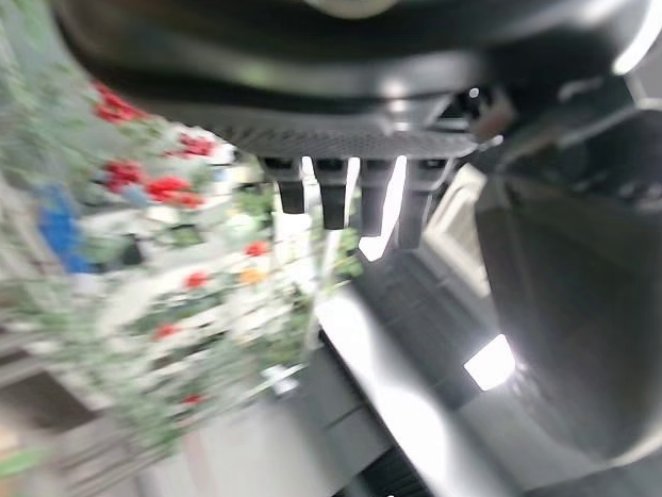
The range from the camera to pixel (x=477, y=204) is 6.9 cm.
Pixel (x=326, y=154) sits 8.1 cm from the camera.
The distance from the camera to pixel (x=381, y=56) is 4.8 cm.
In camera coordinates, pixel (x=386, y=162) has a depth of 9.9 cm.
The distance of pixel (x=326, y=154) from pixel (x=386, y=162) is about 2.5 cm.
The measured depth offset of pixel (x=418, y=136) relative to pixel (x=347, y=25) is 2.2 cm.
